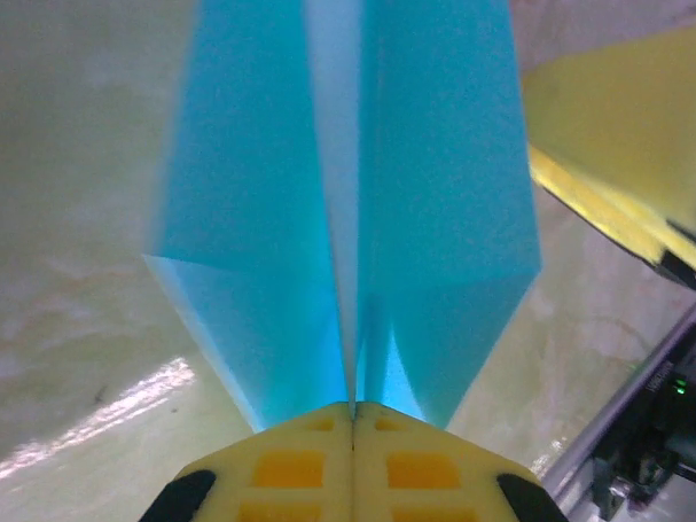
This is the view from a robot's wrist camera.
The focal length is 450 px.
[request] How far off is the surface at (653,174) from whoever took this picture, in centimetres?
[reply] 7.6
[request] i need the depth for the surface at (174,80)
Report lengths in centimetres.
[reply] 9.7
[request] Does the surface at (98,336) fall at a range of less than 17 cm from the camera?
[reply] Yes.
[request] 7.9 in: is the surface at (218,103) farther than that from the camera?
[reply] No.
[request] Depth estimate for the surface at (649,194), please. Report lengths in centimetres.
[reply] 7.7
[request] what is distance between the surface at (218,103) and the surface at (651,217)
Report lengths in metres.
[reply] 0.090
